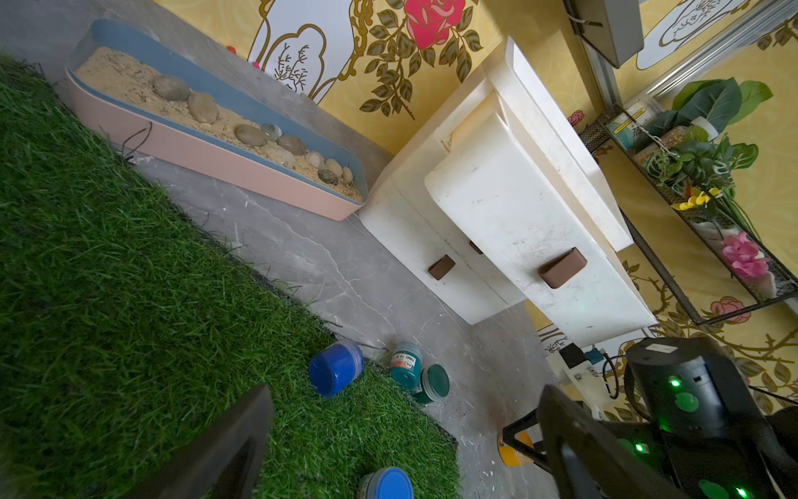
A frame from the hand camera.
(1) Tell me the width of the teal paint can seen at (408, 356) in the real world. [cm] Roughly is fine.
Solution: Probably around 3 centimeters.
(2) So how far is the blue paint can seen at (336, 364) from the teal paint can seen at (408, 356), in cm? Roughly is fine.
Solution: Around 10 centimeters.
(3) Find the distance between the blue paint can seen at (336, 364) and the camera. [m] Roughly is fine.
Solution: It's roughly 0.22 meters from the lens.
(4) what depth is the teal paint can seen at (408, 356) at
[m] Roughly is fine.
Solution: About 0.29 meters.
